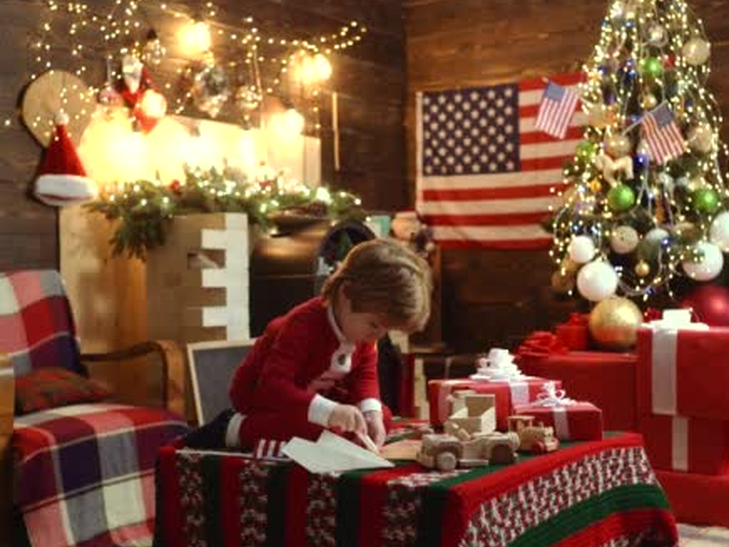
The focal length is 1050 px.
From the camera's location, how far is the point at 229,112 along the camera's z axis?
17.7ft

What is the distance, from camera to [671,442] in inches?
151

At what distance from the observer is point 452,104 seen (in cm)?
635

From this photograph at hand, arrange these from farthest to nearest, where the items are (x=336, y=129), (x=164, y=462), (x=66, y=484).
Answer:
(x=336, y=129)
(x=66, y=484)
(x=164, y=462)

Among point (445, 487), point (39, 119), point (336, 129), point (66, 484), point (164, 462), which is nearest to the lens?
point (445, 487)

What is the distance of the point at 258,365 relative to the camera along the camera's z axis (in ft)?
8.46

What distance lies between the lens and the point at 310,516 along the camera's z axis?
213 centimetres

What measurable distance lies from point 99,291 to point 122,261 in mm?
175

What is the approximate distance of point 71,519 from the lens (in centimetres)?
341

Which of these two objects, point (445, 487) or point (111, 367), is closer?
point (445, 487)

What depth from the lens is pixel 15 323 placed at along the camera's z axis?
12.9ft

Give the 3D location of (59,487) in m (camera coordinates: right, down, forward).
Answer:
(-0.98, 0.68, 3.36)

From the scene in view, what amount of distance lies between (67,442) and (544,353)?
6.35 feet

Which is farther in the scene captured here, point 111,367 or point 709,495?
point 111,367

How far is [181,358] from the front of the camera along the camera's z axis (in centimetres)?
396

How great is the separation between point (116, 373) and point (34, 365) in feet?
2.05

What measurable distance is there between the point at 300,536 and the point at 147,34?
130 inches

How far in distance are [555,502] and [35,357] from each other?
7.78 ft

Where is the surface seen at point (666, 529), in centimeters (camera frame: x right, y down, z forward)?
(74, 63, 259)

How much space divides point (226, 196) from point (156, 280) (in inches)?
18.6

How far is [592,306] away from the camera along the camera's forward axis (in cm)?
514

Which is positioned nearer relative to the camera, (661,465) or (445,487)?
(445,487)

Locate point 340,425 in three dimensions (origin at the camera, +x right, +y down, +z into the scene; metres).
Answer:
(-0.05, 0.34, 2.35)
